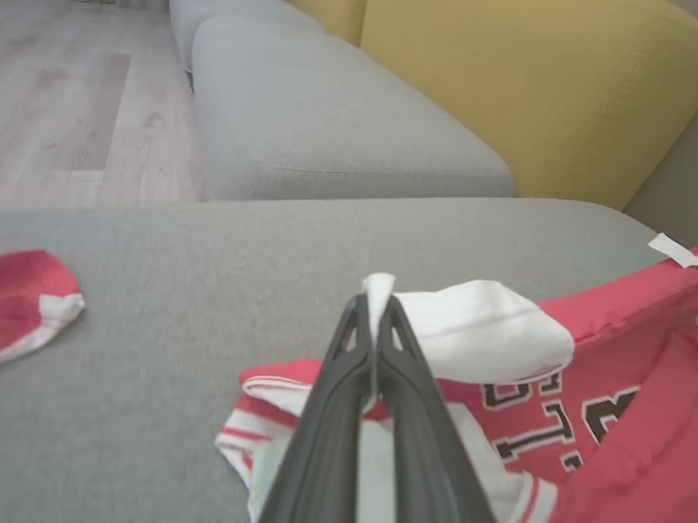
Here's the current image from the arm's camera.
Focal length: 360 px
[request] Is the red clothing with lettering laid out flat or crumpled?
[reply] Crumpled
[request] Depth estimate for the spot at pixel x=246, y=195, please.
[reply] 534 mm.
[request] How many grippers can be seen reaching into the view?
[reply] There is one gripper in view.
[request] How far off is the garment at x=596, y=406 from whoever took this picture?
[reply] 226 mm.
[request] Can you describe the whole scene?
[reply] A dark gripper is holding a piece of white fabric above a grey sofa. Red and white clothing, some of it with dark lettering, lies in a heap on the seat, with another red and white piece off to the left. Behind are more grey seating, a yellow cushion and a pale wood-look floor.
